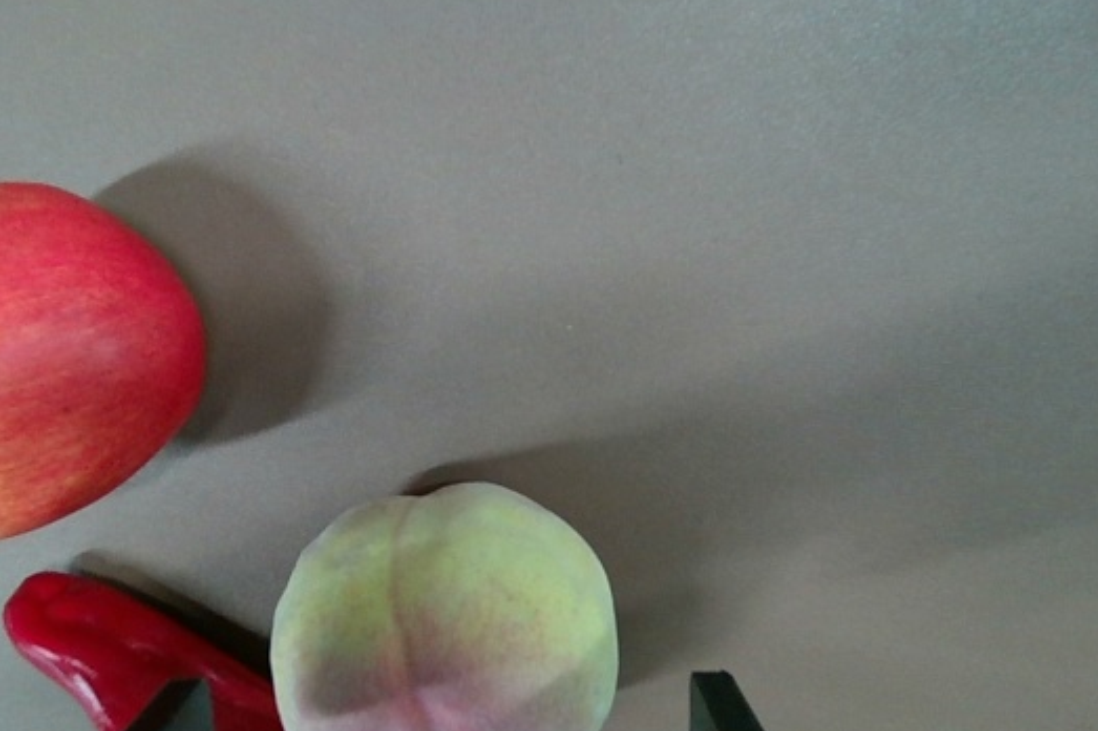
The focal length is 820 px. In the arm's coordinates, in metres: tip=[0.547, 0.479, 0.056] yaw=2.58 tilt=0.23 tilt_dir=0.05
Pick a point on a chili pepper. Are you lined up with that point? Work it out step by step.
Chili pepper: at (103, 643)
Spot straight below the gripper: (453, 692)
Gap right in the image ≈ -0.107 m
Gap up in the image ≈ -0.021 m (measured in the arm's xy plane; from this camera angle, the point appears above the landing spot)
Image right, in the arm's axes = (cos(yaw), sin(yaw)) = (cos(2.58), sin(2.58)) = (-0.846, 0.533)
Image up, in the arm's axes = (-sin(yaw), cos(yaw)) = (-0.533, -0.846)
Move = gap right · image right + gap up · image up = -0.107 · (-0.846, 0.533) + (-0.021) · (-0.533, -0.846) = (0.102, -0.039) m
New position = tip + move = (0.547, 0.479) + (0.102, -0.039) = (0.649, 0.440) m
Length of the move = √(0.102² + (-0.039)²) = 0.109 m
Lined up (within 0.02 m)? 0.109 ≥ 0.02, so no
